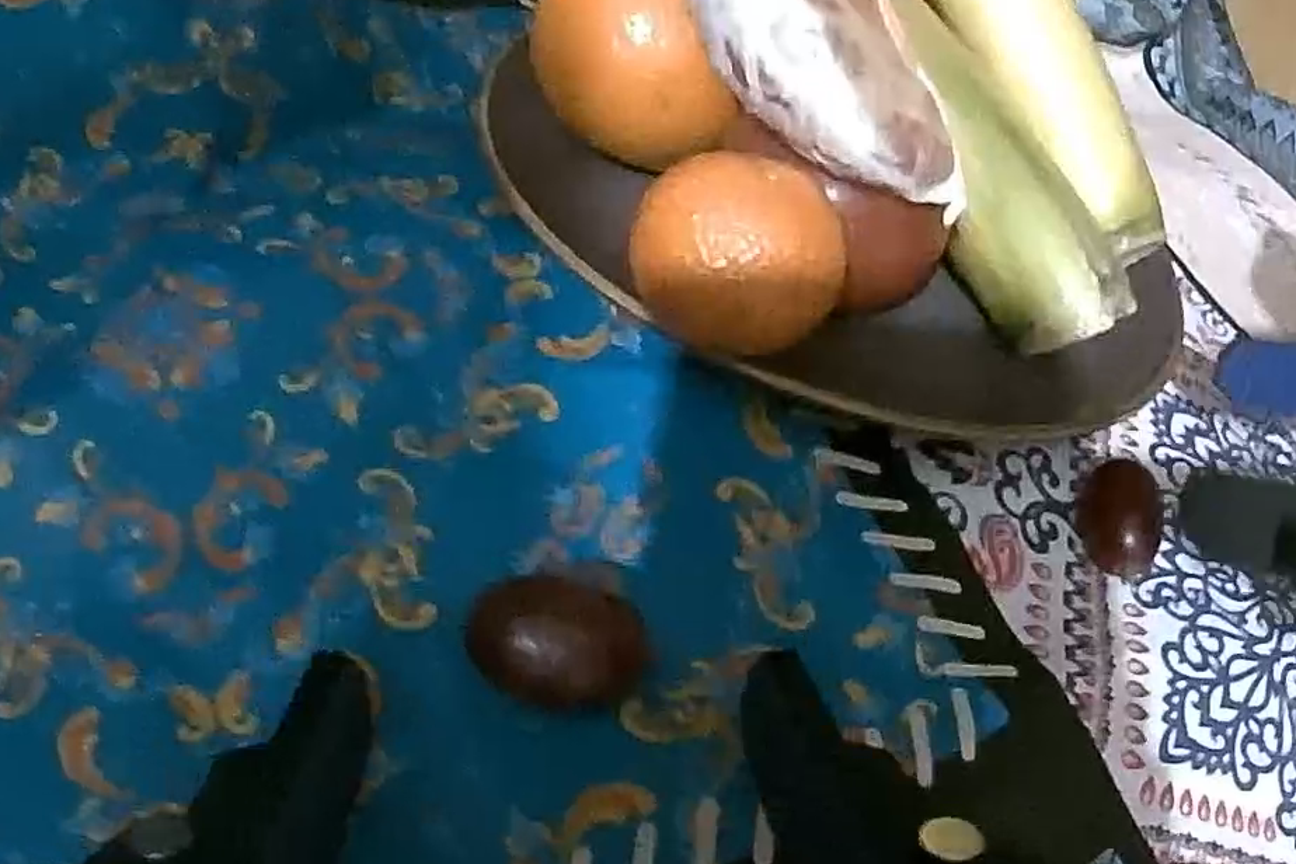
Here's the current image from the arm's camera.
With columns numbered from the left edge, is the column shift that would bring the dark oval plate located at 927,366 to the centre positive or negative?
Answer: negative
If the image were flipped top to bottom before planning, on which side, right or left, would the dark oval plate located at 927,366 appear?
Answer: right
